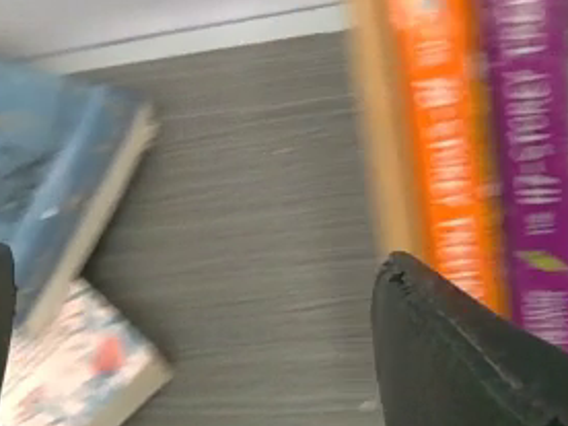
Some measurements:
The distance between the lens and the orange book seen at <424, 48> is 10.5 inches.
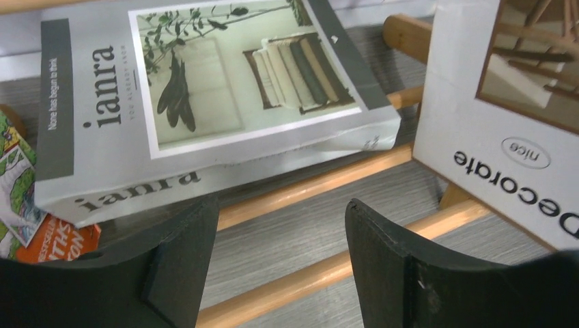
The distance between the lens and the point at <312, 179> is 9.2 inches.
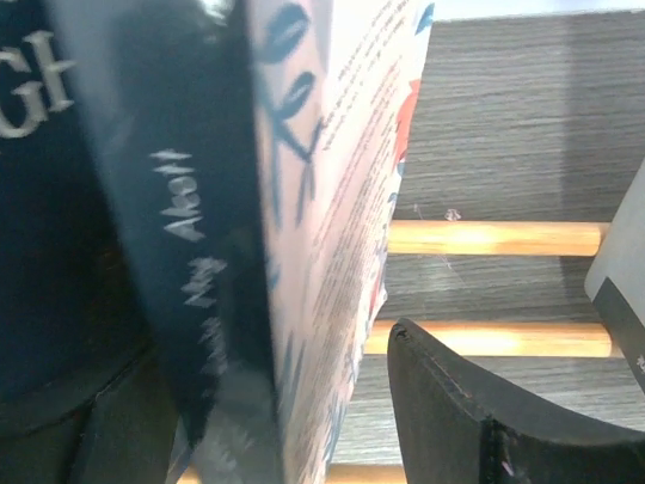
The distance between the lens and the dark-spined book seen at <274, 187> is 2.8 inches.
